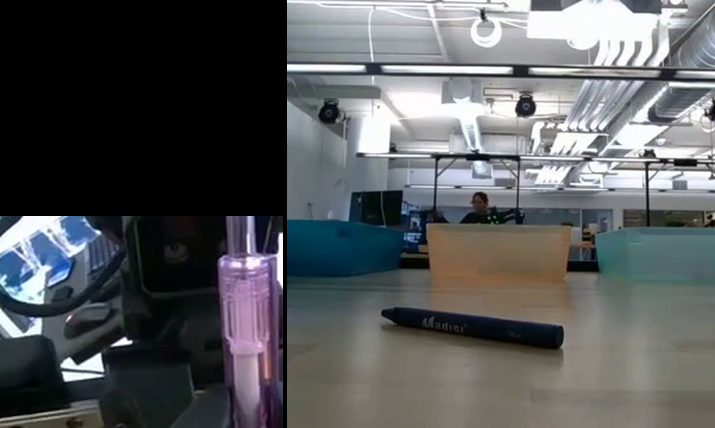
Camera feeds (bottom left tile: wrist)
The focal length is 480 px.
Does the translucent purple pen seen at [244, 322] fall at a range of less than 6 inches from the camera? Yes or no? Yes.
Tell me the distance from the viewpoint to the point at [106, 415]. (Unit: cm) Looking through the camera, the point at [106, 415] is about 16.4 centimetres away.
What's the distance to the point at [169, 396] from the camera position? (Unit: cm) In camera coordinates, the point at [169, 396] has a depth of 16.2 centimetres.
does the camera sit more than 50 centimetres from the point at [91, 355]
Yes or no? Yes.
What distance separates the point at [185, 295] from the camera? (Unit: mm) The point at [185, 295] has a depth from the camera of 172 millimetres.
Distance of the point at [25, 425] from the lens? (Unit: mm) In this image, the depth of the point at [25, 425] is roughly 175 millimetres.
